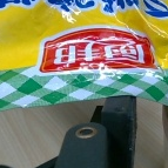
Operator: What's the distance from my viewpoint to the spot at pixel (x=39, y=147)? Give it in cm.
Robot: Roughly 23.5cm
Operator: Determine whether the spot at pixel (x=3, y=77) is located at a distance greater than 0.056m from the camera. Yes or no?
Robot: Yes
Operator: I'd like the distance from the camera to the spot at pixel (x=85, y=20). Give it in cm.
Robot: Roughly 10.7cm
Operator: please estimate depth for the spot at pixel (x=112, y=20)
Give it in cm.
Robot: Roughly 10.6cm
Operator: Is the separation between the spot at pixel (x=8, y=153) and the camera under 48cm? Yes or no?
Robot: Yes
